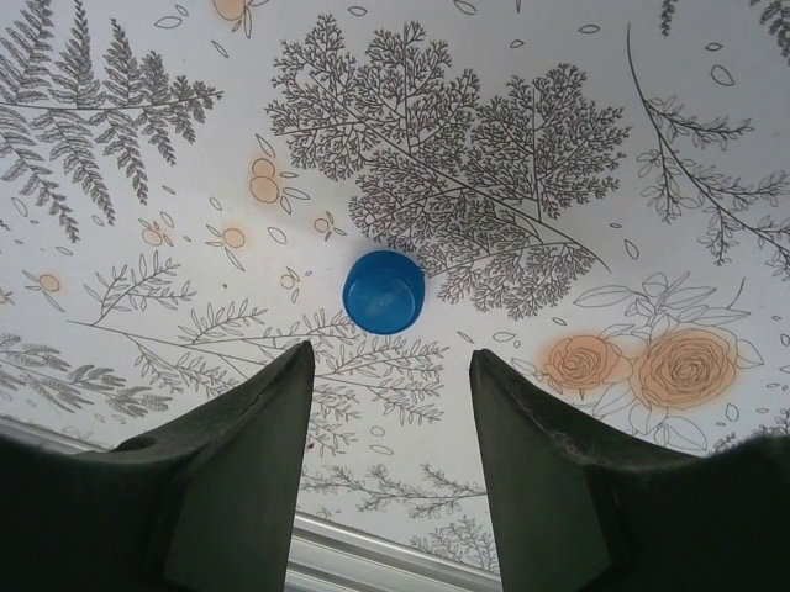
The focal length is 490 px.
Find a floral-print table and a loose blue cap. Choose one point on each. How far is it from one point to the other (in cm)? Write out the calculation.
Floral-print table: pixel (642, 148), depth ≈ 15.9 cm
Loose blue cap: pixel (384, 292), depth ≈ 17.6 cm
Offset across the image ≈ 9.8 cm
Depth offset = 17.6 - 15.9 = 1.7 cm
Straight-line distance = sqrt(offset across the image^2 + depth offset^2) = sqrt(9.8^2 + 1.7^2) = 9.9 cm
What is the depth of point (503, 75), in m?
0.154
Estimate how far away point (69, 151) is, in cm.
18.0
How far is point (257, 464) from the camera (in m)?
0.089
